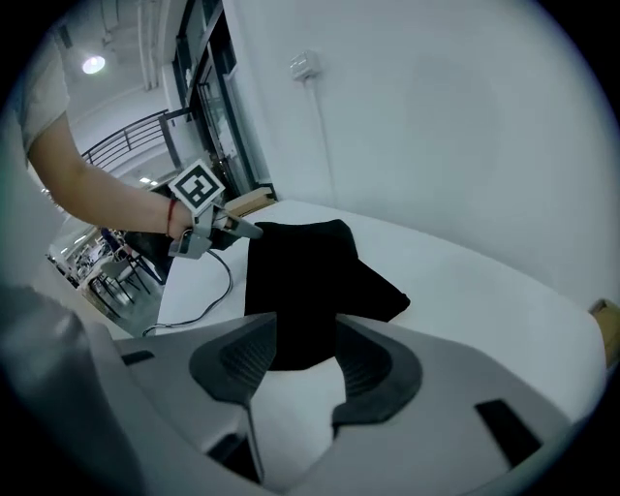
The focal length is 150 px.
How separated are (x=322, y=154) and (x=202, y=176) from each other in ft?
1.384

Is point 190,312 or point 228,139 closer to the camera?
point 190,312

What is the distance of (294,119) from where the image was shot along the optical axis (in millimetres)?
455

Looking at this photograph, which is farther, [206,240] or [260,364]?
[206,240]

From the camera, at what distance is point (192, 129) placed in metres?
1.910

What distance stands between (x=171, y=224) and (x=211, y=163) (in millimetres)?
3067

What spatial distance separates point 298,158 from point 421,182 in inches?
18.07

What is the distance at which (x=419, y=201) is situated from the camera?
335 millimetres

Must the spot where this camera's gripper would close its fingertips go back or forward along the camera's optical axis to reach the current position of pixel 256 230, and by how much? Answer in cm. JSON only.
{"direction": "forward", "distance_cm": 18.5}

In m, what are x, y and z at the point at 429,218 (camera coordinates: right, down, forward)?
(0.339, -0.074, 0.335)

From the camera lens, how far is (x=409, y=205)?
1.192ft

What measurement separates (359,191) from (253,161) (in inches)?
55.91

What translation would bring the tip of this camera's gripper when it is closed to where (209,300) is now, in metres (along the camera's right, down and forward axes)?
(-0.195, 0.062, 0.152)

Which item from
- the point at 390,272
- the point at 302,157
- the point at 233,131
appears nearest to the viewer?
the point at 390,272

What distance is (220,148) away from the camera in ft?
5.647

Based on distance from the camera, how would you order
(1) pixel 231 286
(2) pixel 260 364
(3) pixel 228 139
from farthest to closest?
(3) pixel 228 139, (1) pixel 231 286, (2) pixel 260 364

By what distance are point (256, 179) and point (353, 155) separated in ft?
4.636

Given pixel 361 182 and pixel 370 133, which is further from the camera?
pixel 361 182

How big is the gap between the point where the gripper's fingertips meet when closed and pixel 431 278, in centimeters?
23.1

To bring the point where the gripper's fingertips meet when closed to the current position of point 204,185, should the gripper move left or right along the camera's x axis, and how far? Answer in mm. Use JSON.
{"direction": "left", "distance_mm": 153}

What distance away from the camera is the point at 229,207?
73.2cm

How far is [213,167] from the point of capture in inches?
91.48

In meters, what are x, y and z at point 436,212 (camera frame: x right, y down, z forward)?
(0.345, -0.087, 0.314)

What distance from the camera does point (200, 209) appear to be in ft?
0.631

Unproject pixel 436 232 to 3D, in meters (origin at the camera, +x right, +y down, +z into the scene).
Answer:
(0.367, -0.035, 0.338)

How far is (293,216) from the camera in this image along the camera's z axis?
52.5cm

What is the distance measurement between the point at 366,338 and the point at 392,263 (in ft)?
0.713
